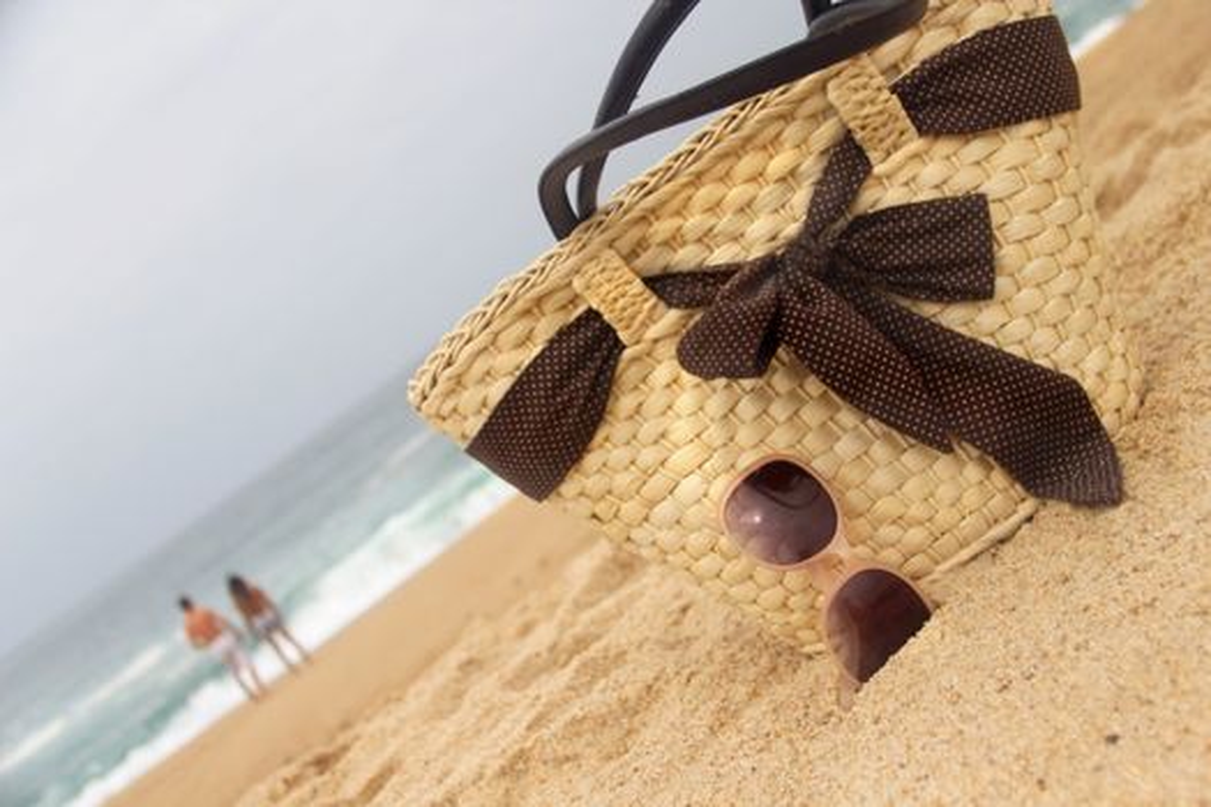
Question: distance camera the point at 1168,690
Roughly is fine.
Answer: about 0.60 m

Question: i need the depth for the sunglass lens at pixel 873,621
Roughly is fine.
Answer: about 0.75 m

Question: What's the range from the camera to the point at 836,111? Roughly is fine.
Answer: about 0.72 m

